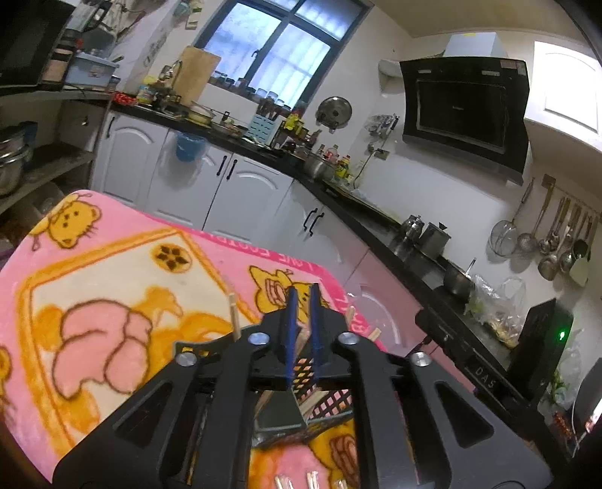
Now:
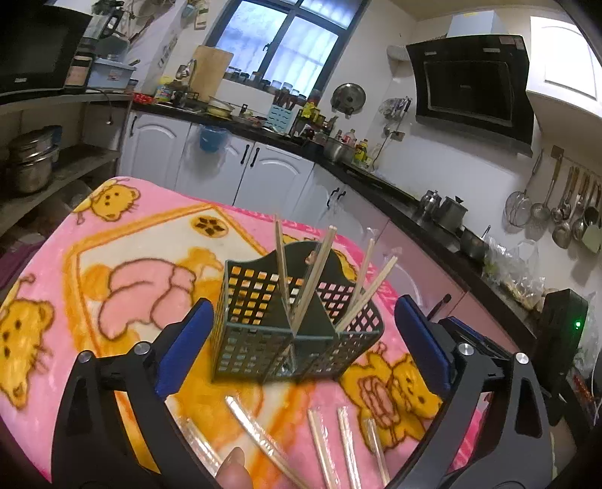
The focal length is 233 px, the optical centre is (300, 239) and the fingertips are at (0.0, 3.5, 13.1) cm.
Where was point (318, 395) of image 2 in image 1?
[286, 461]
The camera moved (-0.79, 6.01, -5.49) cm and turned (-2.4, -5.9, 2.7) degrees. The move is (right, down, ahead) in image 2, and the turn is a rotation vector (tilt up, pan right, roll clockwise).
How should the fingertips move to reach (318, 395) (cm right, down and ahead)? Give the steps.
Match in image 1: (286, 461)
Lens distortion: too large to triangulate
Depth by eye ≈ 24.8 cm
Right of the camera ≈ 2.2 cm
Down from the camera ≈ 20.0 cm
Offset = (right, down, depth) − fingertips = (2.2, 20.0, 24.8) − (0.0, 3.5, 13.1) = (2.2, 16.5, 11.7) cm
Between the fingers? no
